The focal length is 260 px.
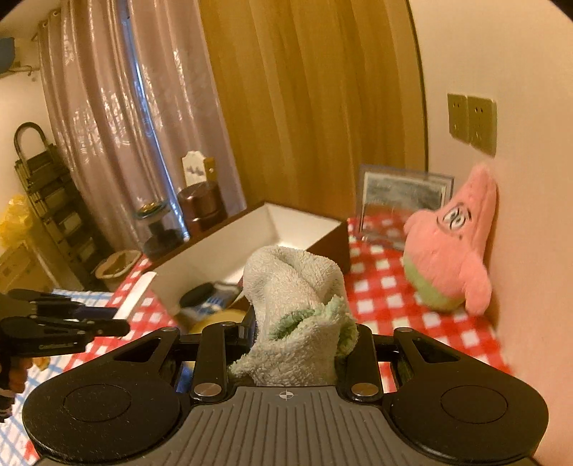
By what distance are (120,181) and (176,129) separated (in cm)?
63.3

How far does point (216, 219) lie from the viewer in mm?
610

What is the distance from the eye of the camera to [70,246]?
66.03 inches

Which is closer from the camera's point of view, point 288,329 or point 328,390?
point 328,390

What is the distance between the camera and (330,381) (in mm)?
73

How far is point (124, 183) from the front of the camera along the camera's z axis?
168.2 cm

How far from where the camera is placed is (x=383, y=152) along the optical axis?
23.97 inches

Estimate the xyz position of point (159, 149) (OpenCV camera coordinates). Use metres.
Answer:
(-0.815, -0.637, 1.517)

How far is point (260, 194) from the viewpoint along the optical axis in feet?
2.338

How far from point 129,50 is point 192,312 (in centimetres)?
169.9

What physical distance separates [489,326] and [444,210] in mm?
210

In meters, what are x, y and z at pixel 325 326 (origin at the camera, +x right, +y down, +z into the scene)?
(0.011, 0.022, 0.073)

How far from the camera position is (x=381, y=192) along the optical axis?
545 mm

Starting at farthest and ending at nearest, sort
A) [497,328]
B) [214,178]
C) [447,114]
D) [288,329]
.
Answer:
[214,178] → [447,114] → [497,328] → [288,329]

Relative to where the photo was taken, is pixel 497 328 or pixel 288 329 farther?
pixel 497 328

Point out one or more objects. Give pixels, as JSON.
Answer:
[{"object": "grey-green towel", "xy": [294, 286]}]

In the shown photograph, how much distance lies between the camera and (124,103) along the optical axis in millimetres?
1327

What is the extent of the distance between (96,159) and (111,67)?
0.712 metres
